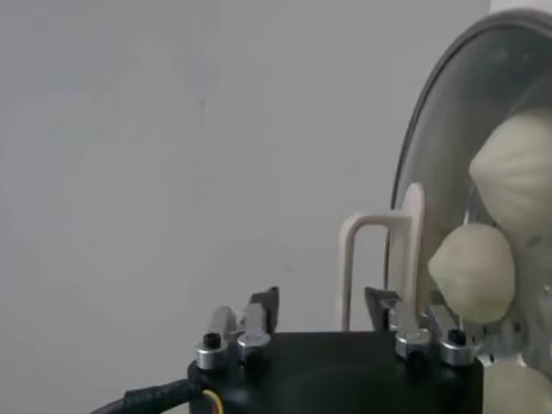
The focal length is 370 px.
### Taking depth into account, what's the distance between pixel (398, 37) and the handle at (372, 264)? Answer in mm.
Approx. 310 mm

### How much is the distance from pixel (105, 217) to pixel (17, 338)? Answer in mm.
Approx. 223 mm

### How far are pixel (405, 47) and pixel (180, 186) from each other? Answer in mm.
Approx. 355 mm

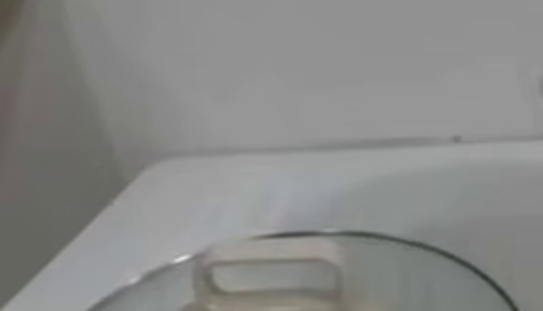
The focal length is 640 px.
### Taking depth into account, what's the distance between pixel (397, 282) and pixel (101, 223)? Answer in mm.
Approx. 292 mm

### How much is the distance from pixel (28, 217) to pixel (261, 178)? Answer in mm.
Approx. 315 mm

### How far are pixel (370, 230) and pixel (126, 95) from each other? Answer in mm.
Approx. 336 mm

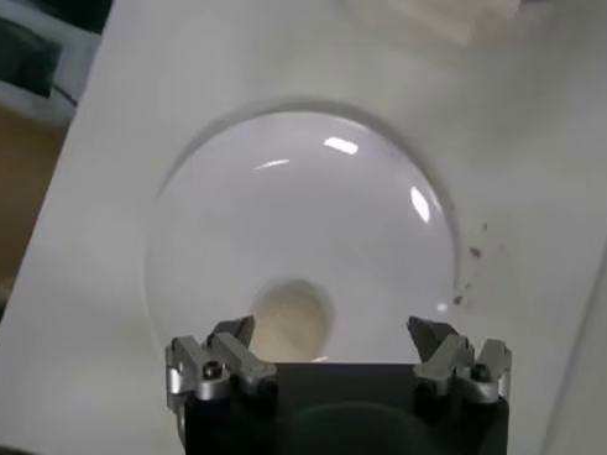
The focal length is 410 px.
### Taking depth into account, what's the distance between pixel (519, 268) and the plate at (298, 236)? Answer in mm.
Approx. 244 mm

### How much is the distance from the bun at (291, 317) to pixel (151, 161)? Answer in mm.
Approx. 209 mm

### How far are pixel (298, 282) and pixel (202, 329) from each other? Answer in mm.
Approx. 107 mm

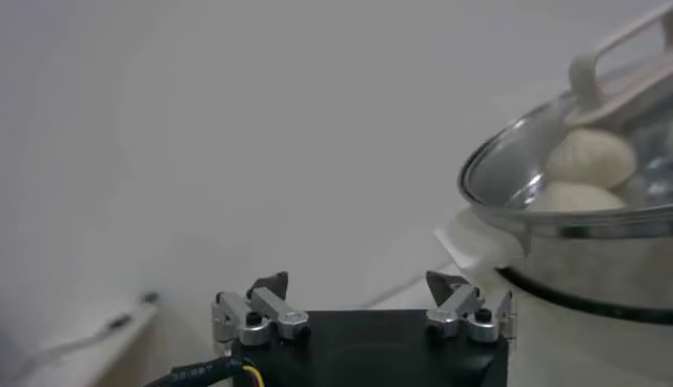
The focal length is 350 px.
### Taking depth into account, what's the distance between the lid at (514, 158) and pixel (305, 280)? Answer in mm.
Approx. 398 mm

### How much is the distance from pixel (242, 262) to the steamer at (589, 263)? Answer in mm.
Approx. 507 mm

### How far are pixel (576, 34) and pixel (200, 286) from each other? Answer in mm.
Approx. 732 mm

